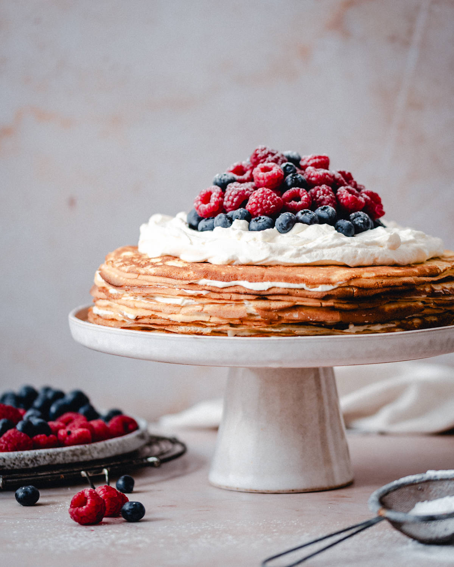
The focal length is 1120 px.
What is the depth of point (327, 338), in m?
0.639
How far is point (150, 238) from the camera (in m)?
0.732
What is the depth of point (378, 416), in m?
0.937
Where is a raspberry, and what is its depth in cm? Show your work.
Position in the image: (87, 507)
Opposite edges: (69, 515), (103, 499)
Apparent size = sqrt((103 - 69)^2 + (515 - 499)^2) = 38 px
Physical size: about 2.2 cm
Depth = focal length * physical size / apparent size = 1120 * 2.2 / 38 = 64.8 cm
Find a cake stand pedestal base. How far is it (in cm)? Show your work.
Position in the image: (281, 432)
Opposite edges: (216, 442), (342, 423)
Apparent size = sqrt((342 - 216)^2 + (442 - 423)^2) = 127 px
Physical size: about 8.3 cm
Depth = focal length * physical size / apparent size = 1120 * 8.3 / 127 = 73.2 cm
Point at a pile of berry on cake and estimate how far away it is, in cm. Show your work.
Position in the image: (286, 195)
Opposite edges: (198, 195), (380, 198)
Apparent size = sqrt((380 - 198)^2 + (198 - 195)^2) = 182 px
Physical size: about 11.5 cm
Depth = focal length * physical size / apparent size = 1120 * 11.5 / 182 = 70.8 cm
